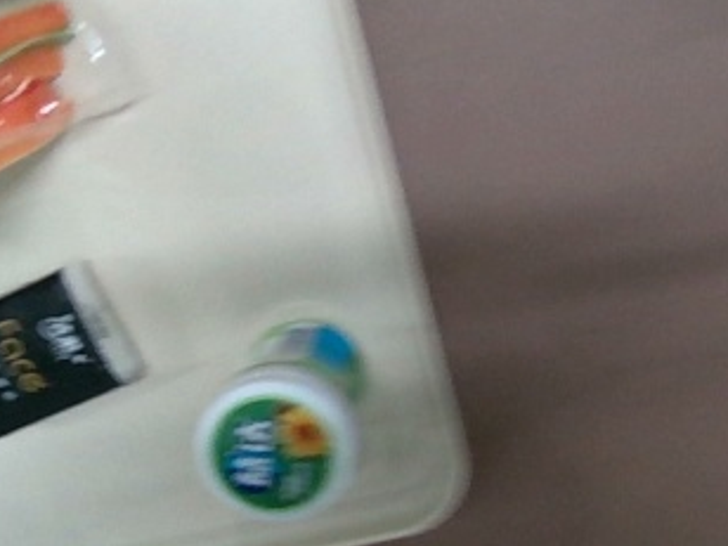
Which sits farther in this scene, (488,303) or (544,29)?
(488,303)

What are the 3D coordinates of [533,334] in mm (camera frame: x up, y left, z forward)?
(-27, -73, 388)

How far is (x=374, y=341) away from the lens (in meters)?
0.394

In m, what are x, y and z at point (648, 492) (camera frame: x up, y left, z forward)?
(-0.100, -0.129, 0.400)

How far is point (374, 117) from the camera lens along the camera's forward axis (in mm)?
371

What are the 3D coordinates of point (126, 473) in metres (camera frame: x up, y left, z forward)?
(-0.091, 0.106, 0.420)

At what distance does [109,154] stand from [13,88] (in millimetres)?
48

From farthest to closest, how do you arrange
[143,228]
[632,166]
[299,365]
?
[143,228] > [632,166] > [299,365]

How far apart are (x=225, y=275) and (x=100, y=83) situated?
0.092 meters

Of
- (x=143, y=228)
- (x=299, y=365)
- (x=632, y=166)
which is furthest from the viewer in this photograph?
(x=143, y=228)

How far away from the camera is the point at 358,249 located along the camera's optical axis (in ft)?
1.262

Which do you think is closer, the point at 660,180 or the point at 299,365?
the point at 299,365

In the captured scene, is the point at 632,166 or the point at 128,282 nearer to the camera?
the point at 632,166

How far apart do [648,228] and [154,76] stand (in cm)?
21.1

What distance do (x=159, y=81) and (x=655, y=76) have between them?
19.9cm

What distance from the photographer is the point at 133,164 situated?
1.262 ft

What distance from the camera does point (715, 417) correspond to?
0.389m

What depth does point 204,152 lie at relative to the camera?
381 millimetres

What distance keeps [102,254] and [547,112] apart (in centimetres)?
19.4

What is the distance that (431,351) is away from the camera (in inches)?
15.42

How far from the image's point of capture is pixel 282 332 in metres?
0.391

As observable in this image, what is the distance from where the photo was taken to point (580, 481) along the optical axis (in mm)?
402

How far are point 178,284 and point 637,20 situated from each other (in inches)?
8.58
